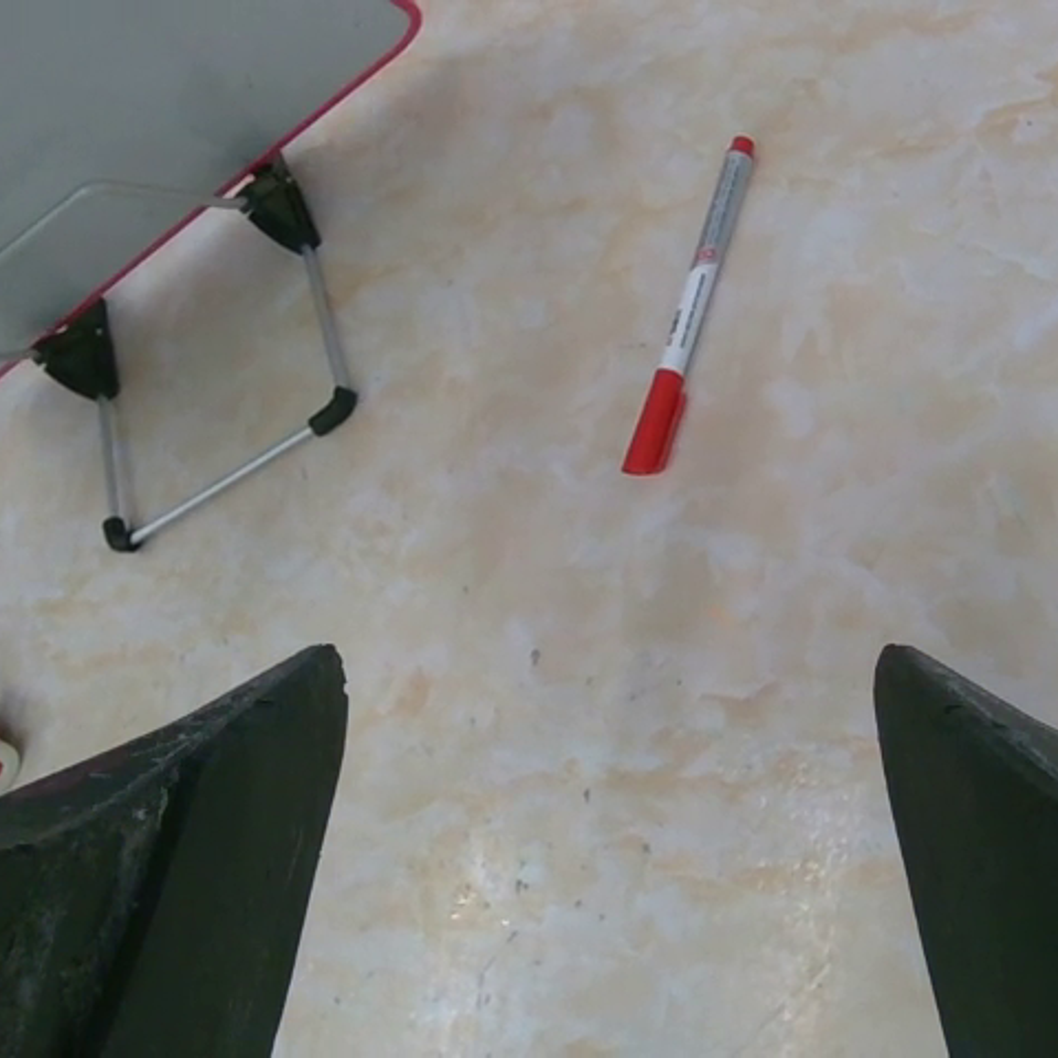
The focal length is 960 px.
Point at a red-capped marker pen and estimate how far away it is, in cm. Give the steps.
Pixel: (646, 457)
Edge pixels: (641, 475), (752, 141)
Span in the image = sqrt((752 - 641)**2 + (475 - 141)**2) = 352 px
Real span ~ 14.2 cm
Depth = focal length * real span / span in the image = 960 * 14.2 / 352 = 38.7 cm
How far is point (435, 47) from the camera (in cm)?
47.8
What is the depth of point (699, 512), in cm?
35.1
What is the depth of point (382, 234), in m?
0.460
